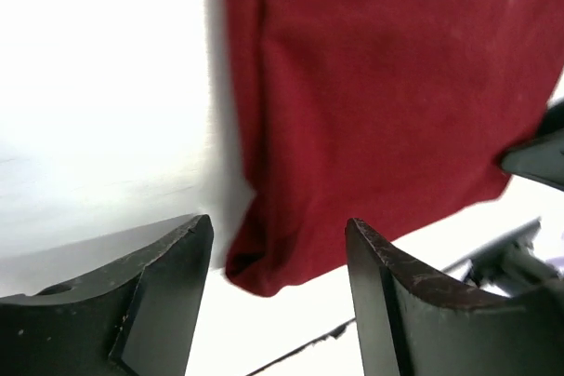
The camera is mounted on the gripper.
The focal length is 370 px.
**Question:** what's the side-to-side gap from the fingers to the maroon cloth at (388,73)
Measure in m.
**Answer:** Right by 0.048 m.

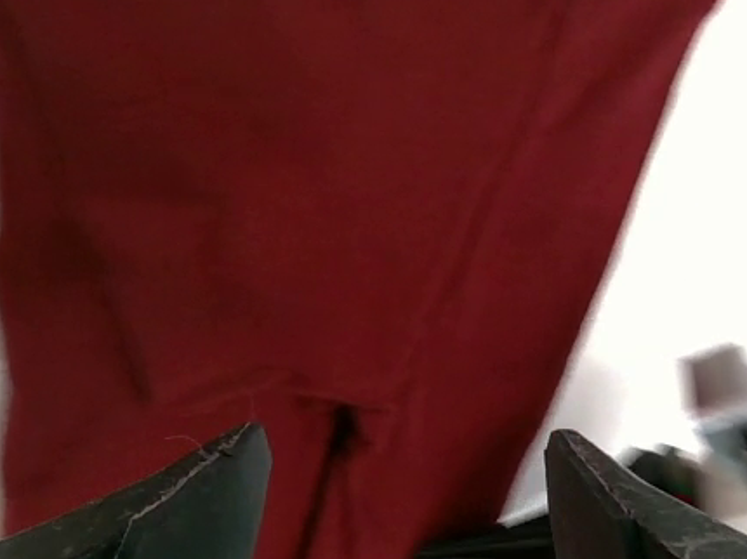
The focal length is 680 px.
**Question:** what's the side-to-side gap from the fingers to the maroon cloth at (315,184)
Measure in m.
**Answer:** Left by 0.029 m.

